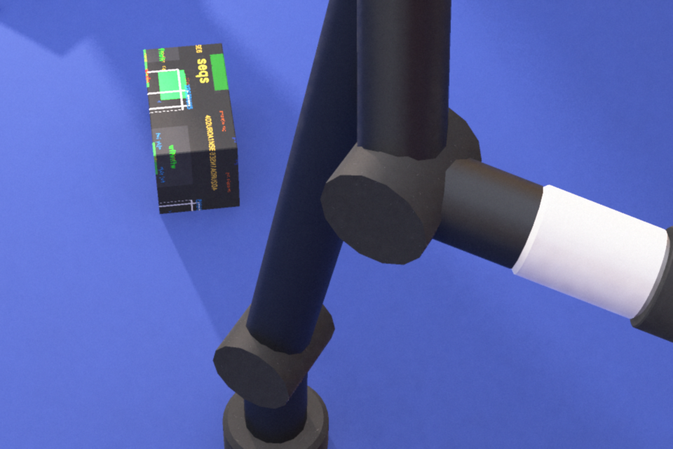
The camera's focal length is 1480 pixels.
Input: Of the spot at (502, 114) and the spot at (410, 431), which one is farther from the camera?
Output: the spot at (502, 114)
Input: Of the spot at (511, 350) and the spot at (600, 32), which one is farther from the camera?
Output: the spot at (600, 32)
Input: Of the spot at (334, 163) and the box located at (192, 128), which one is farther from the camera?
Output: the box located at (192, 128)
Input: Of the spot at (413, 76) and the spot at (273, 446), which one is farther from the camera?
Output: the spot at (273, 446)
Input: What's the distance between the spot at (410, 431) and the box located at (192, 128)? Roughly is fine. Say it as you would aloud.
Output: thirty-two centimetres
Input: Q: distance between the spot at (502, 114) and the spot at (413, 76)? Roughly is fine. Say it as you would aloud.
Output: sixty-seven centimetres
